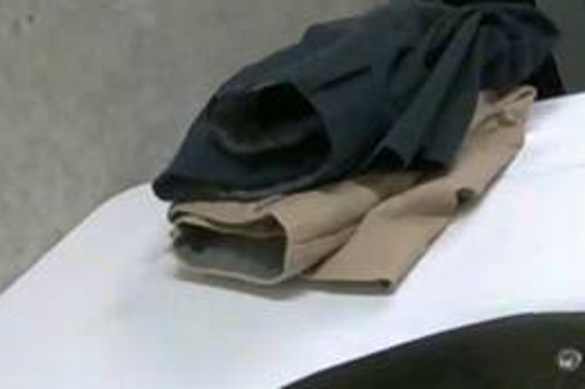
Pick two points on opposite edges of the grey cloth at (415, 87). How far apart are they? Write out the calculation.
Physical span: about 26.4 cm
Edge pixels: (194, 122), (538, 68)
Apparent span = sqrt((538 - 194)^2 + (122 - 68)^2) = 348 px
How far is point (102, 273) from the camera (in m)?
0.753
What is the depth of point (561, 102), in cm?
69.5
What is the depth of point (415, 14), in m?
0.647
